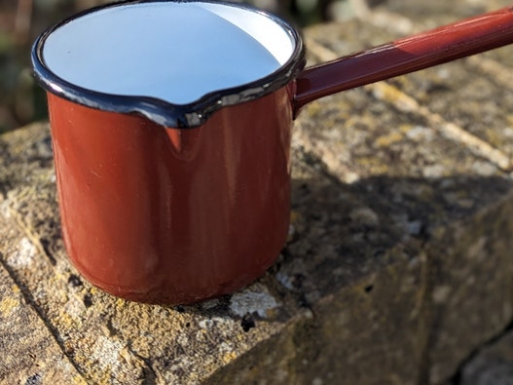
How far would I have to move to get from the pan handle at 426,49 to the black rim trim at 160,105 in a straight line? About 13.5 centimeters
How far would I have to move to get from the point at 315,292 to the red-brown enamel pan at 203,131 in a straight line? About 11.8 centimeters
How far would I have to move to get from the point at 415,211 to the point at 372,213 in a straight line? About 2.3 centimeters
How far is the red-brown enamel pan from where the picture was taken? About 53.6 centimeters
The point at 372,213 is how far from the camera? About 66.4 centimeters
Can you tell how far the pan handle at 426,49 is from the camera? About 57.5 centimeters
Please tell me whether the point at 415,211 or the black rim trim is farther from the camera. The point at 415,211
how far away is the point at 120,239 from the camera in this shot About 56.0 centimeters
